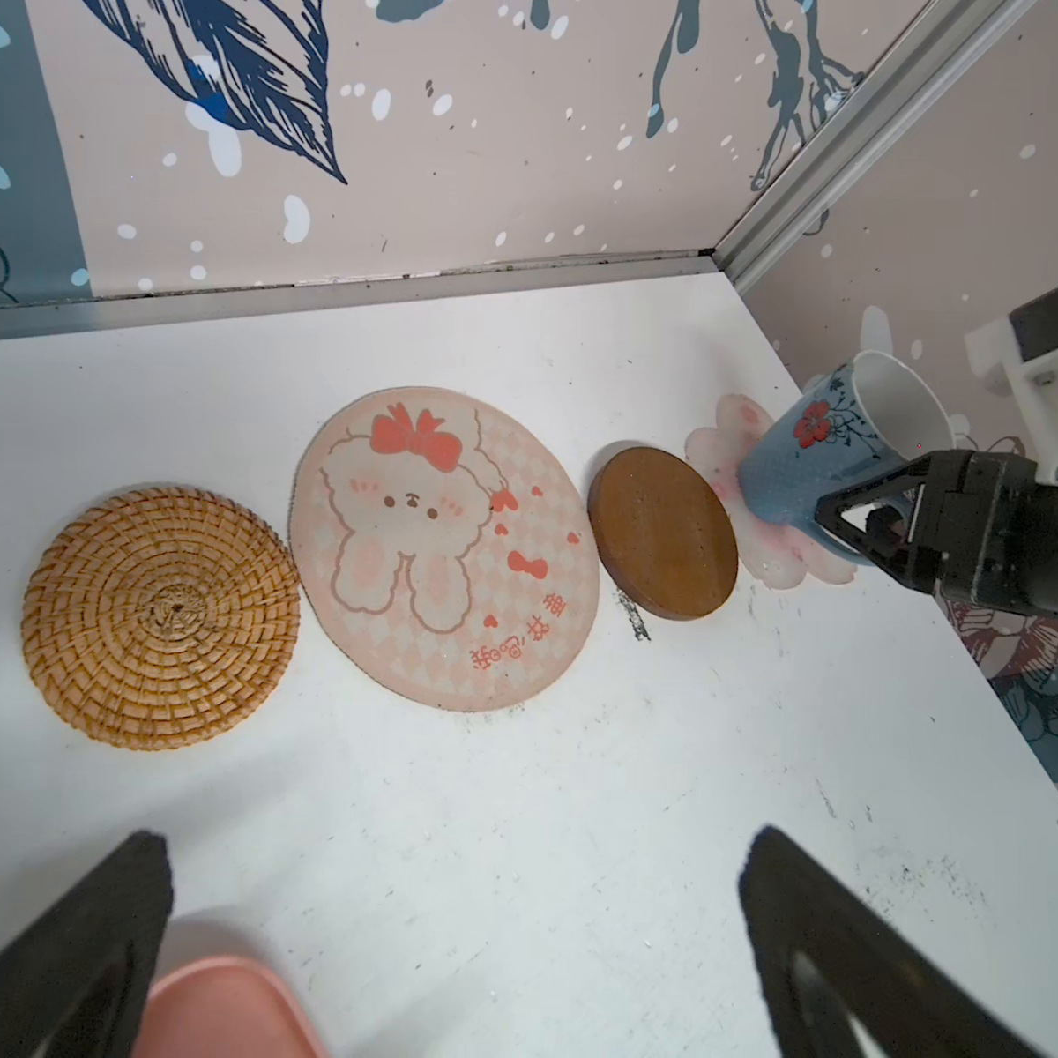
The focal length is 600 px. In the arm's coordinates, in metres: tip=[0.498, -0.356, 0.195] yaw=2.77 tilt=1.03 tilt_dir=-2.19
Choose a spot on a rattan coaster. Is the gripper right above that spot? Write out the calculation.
Rattan coaster: at (159, 619)
Going straight down, the gripper lands at: (282, 874)
Error right in the picture ≈ -0.064 m
Error up in the picture ≈ 0.089 m
Picture right, in the arm's axes = (cos(yaw), sin(yaw)) = (cos(2.77), sin(2.77)) = (-0.932, 0.363)
Picture up, in the arm's axes = (-sin(yaw), cos(yaw)) = (-0.363, -0.932)
Move = error right × picture right + error up × picture up = -0.064 × (-0.932, 0.363) + 0.089 × (-0.363, -0.932) = (0.027, -0.106) m
New position = tip + move = (0.498, -0.356) + (0.027, -0.106) = (0.525, -0.462) m
Length of the move = √(0.027² + (-0.106)²) = 0.109 m
Lined up (within 0.02 m)? 0.109 ≥ 0.02, so no
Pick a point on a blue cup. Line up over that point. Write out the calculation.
Blue cup: at (864, 424)
Going straight down, the gripper lands at: (282, 874)
Error right in the picture ≈ 0.282 m
Error up in the picture ≈ 0.207 m
Picture right, in the arm's axes = (cos(yaw), sin(yaw)) = (cos(2.77), sin(2.77)) = (-0.932, 0.363)
Picture up, in the arm's axes = (-sin(yaw), cos(yaw)) = (-0.363, -0.932)
Move = error right × picture right + error up × picture up = 0.282 × (-0.932, 0.363) + 0.207 × (-0.363, -0.932) = (-0.338, -0.091) m
New position = tip + move = (0.498, -0.356) + (-0.338, -0.091) = (0.160, -0.447) m
Length of the move = √((-0.338)² + (-0.091)²) = 0.350 m
Lined up before moving (within 0.02 m)? 0.350 ≥ 0.02, so no
